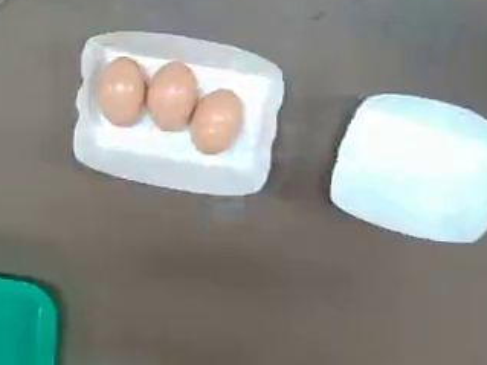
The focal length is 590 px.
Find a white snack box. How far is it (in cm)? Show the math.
Pixel: (142, 153)
Edges: (78, 94), (275, 130)
Size in pixels = √((275 − 78)² + (130 − 94)²) = 200 px
True size ≈ 17.7 cm
Depth = focal length × true size ÷ size in pixels = 590 × 17.7 ÷ 200 = 52.2 cm
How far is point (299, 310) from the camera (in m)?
0.585
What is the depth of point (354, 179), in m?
0.533
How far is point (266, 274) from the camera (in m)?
0.575
